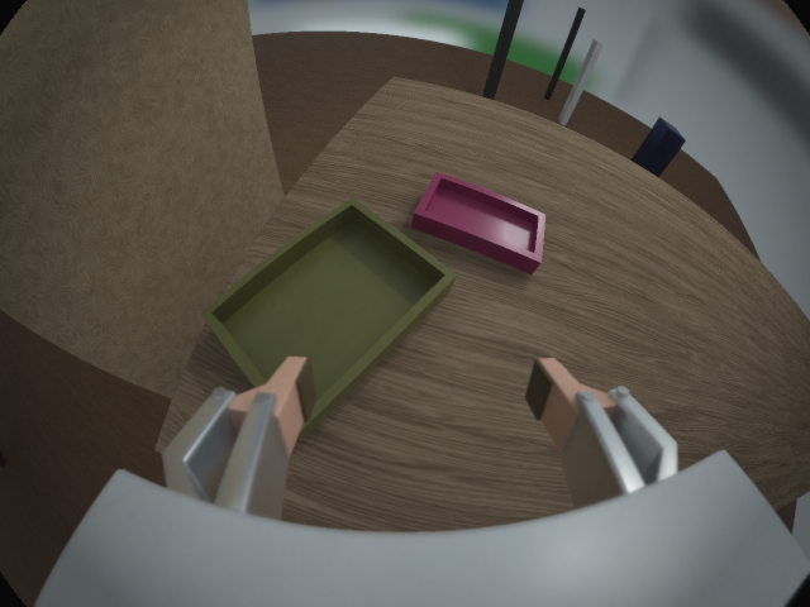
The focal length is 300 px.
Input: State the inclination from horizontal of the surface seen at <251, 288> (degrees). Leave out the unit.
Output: 87
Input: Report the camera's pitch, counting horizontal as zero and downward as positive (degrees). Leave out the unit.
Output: 62
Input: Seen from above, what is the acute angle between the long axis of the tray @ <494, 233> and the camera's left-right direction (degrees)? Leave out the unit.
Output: 21
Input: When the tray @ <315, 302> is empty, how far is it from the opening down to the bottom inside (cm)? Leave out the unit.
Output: 1.9
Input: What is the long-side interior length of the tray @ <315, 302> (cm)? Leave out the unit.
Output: 13.9
